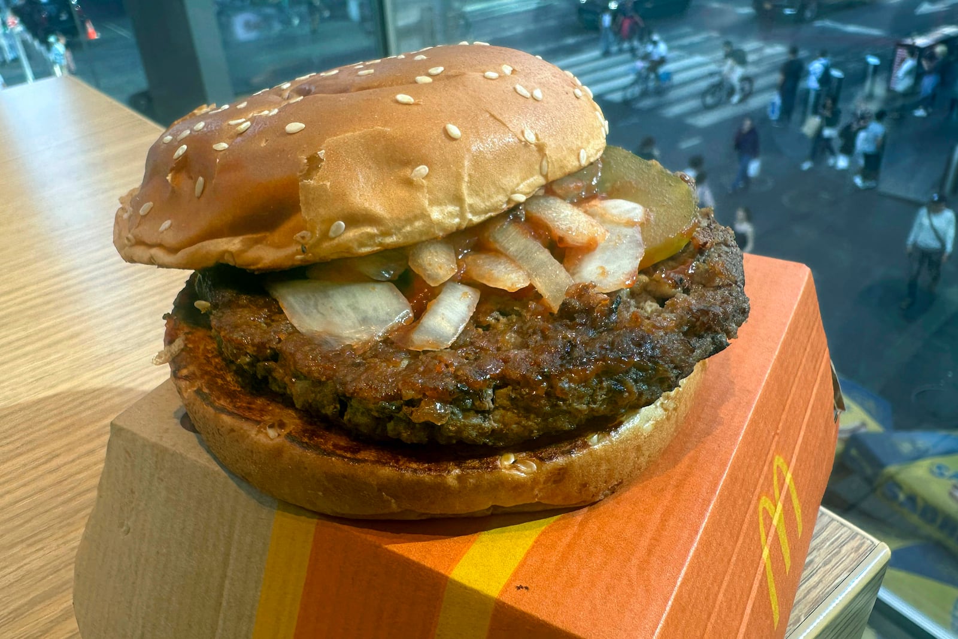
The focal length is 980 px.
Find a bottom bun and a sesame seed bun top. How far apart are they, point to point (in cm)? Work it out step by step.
Bottom bun: at (408, 468), depth: about 17.0 cm
Sesame seed bun top: at (359, 160), depth: about 17.4 cm
Gap across the image: about 5.5 cm
Depth gap = 17.4 - 17.0 = 0.4 cm
Straight-line distance = sqrt(gap across the image^2 + depth gap^2) = sqrt(5.5^2 + 0.4^2) = 5.5 cm
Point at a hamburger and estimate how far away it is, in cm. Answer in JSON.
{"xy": [430, 284], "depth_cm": 17.9}
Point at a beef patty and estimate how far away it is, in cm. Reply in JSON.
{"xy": [493, 351], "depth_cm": 17.1}
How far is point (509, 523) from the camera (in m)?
0.178
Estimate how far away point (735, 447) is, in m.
0.195
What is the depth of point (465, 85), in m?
0.187
